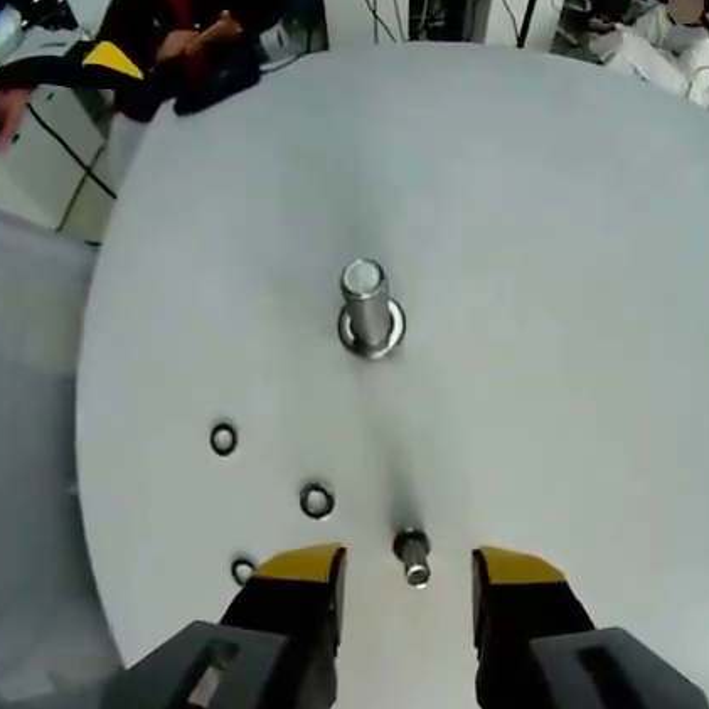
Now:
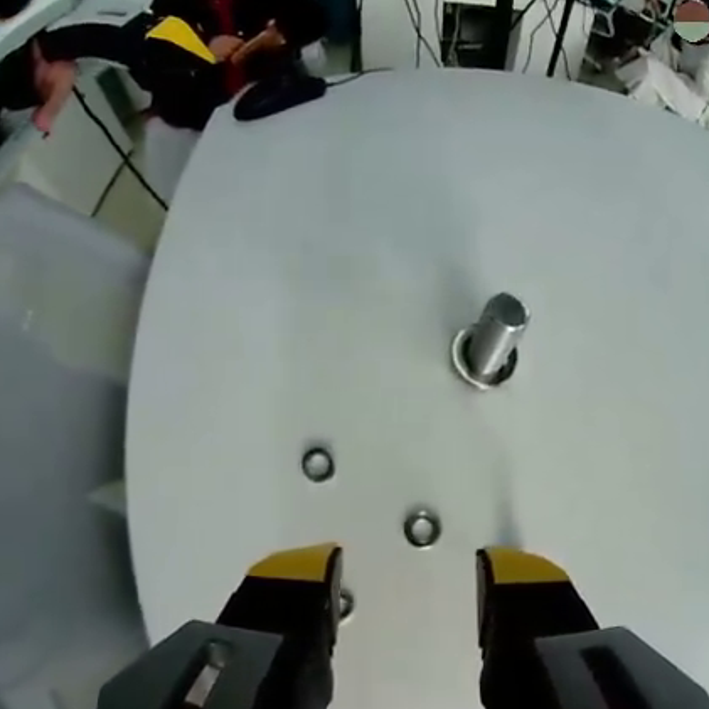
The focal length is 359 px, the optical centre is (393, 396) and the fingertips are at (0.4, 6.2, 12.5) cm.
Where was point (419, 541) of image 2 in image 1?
[313, 512]
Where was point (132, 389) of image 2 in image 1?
[82, 384]
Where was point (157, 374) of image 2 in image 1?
[100, 367]
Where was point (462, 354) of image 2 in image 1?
[349, 326]
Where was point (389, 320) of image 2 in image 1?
[291, 299]
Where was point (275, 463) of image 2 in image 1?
[190, 442]
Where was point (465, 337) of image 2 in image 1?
[347, 309]
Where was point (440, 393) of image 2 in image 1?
[334, 366]
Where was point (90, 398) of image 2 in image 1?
[50, 395]
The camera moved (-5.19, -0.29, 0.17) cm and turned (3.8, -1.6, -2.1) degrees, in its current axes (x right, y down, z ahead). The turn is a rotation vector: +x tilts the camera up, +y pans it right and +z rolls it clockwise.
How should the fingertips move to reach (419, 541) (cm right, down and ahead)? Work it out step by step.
Same point in image 1: (313, 512)
Lens distortion: small
Corrected for the turn = (313, 512) rotated by (-3.8, 1.6, 2.1) degrees = (317, 535)
Parallax in x = 317 - 419 = -102 px
Pixels from centre = 317 - 393 = -76 px
Depth = (focal length × move right - pixels from centre × move ahead) / parallax = (359 × (-5.19) - (-76) × 0.17) / (-102) = (-1863.21 - (-12.92)) / (-102) = -1850.29 / (-102) = 18.1 cm
Right of the camera ≈ 1.4 cm
Down from the camera ≈ 7.8 cm
Offset = (right, down, depth) - fingertips = (1.4, 7.8, 18.1) - (0.4, 6.2, 12.5) = (1.0, 1.6, 5.6) cm
Would the fingertips close on that exact spot? no
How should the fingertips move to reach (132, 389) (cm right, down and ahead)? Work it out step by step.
Same point in image 1: (82, 384)
Lens distortion: too large to triangulate
Depth by eye ≈ 20.5 cm
Right of the camera ≈ -18.5 cm
Down from the camera ≈ -0.5 cm
Offset = (right, down, depth) - fingertips = (-18.5, -0.5, 20.5) - (0.4, 6.2, 12.5) = (-18.9, -6.7, 8.0) cm
Would the fingertips close on that exact spot? no
